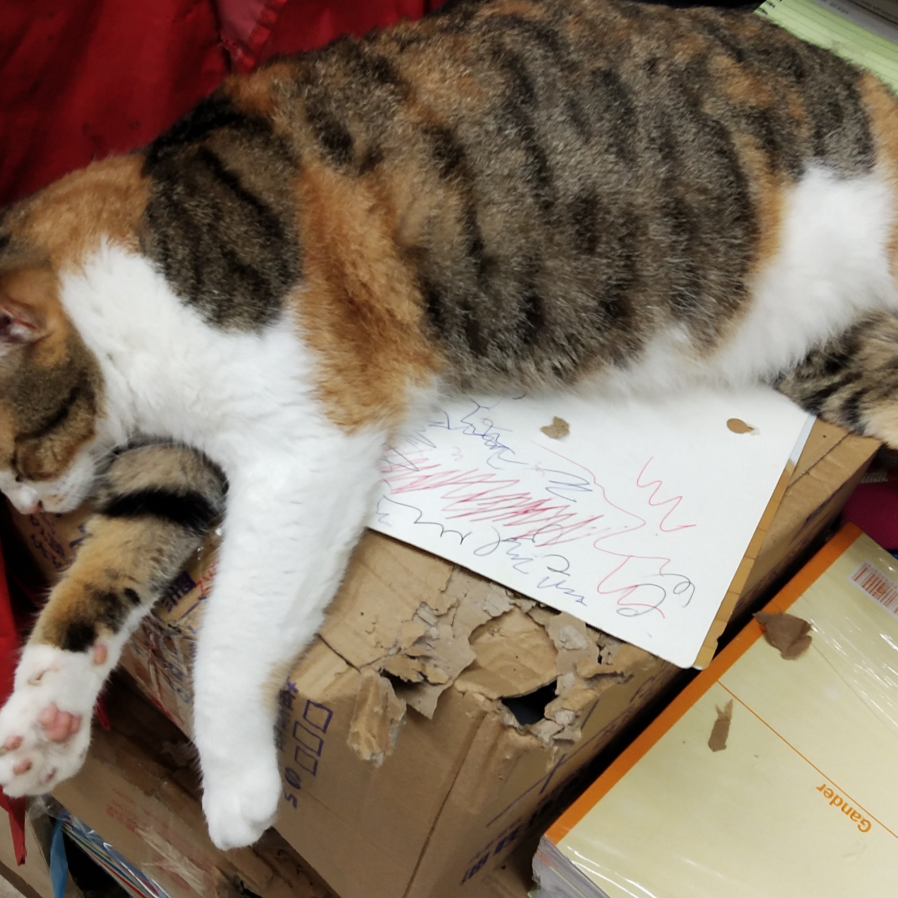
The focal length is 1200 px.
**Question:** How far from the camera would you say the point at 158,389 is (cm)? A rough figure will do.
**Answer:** I'd say 48 centimetres.

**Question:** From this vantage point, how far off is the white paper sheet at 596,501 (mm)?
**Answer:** 485 millimetres from the camera.

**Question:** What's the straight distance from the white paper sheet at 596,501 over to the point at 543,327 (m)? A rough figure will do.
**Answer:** ~0.08 metres

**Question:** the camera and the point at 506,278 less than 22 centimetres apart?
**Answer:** nope

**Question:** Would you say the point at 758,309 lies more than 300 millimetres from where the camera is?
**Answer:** yep

